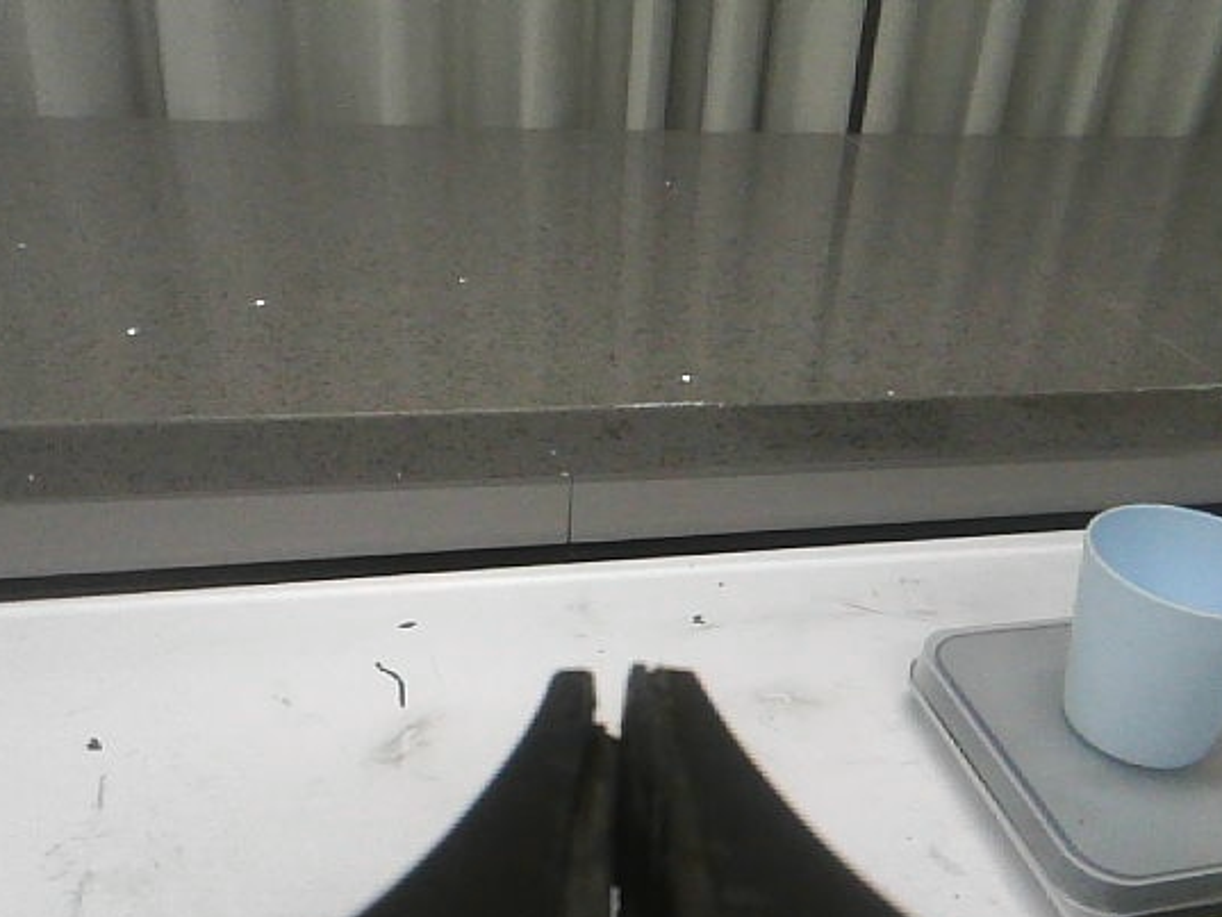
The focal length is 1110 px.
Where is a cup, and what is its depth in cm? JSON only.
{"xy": [1175, 633], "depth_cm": 39.3}
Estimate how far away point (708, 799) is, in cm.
8.9
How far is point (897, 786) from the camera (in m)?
0.47
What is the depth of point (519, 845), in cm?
8.2
